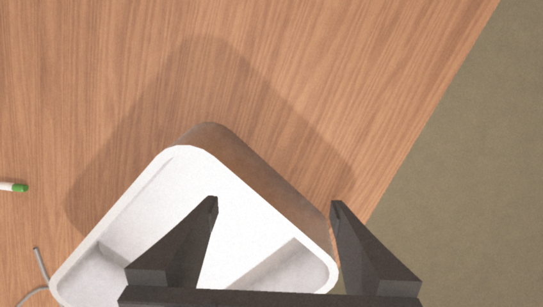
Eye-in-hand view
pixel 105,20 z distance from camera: 21.6 cm
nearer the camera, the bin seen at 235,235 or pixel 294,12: pixel 294,12
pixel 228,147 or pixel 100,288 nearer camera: pixel 228,147
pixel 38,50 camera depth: 22.9 cm
